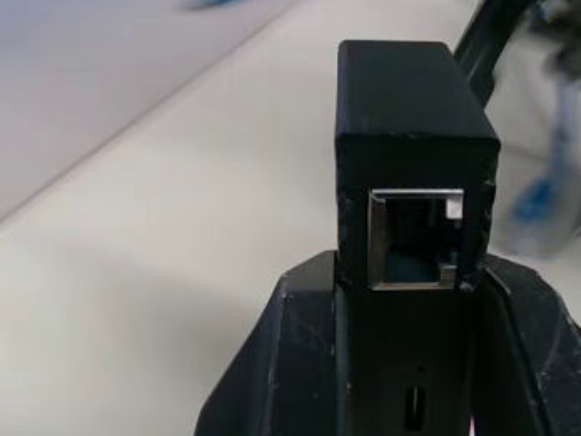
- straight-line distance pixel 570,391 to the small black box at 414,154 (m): 0.032
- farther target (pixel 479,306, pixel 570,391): pixel 479,306
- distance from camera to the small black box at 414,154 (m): 0.079
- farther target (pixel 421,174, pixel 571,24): pixel 571,24
